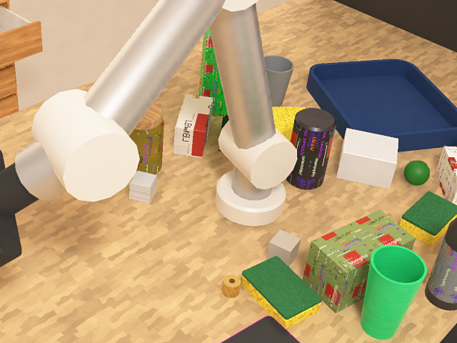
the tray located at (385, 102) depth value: 1435 millimeters.
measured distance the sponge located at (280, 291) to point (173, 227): 207 millimeters.
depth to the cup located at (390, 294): 889 millimeters.
